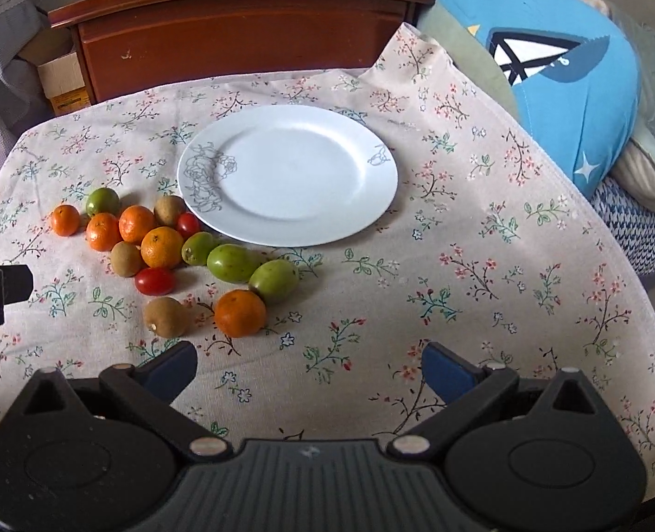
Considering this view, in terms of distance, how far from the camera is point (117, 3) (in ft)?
0.84

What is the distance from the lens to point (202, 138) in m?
0.32

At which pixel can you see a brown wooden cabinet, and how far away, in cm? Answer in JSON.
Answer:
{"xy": [239, 30], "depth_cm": 35.3}

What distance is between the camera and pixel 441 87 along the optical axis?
354mm

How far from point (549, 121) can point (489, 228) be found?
0.398ft

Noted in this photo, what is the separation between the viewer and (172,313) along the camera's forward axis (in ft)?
0.67

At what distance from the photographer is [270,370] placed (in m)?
0.21

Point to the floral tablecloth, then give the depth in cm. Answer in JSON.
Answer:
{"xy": [475, 276], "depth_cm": 27.6}

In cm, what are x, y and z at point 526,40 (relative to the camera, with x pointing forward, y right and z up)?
(22.8, 18.8, 20.6)

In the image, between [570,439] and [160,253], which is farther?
[160,253]

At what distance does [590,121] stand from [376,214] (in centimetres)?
20.8

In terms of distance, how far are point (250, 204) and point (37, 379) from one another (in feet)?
0.80

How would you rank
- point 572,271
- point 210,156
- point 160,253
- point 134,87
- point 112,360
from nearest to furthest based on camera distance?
1. point 112,360
2. point 160,253
3. point 572,271
4. point 210,156
5. point 134,87

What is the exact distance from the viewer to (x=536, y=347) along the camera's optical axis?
23.9cm

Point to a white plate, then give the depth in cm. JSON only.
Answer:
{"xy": [295, 174], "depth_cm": 31.8}

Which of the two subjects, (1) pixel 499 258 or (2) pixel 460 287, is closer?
(2) pixel 460 287

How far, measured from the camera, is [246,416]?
19.5 cm

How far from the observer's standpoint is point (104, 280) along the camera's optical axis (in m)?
0.23

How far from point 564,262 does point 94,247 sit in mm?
411

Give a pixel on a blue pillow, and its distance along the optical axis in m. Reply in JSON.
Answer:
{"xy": [559, 68], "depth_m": 0.205}

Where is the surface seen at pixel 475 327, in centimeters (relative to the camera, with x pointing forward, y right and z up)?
(24.7, 11.5, -4.8)
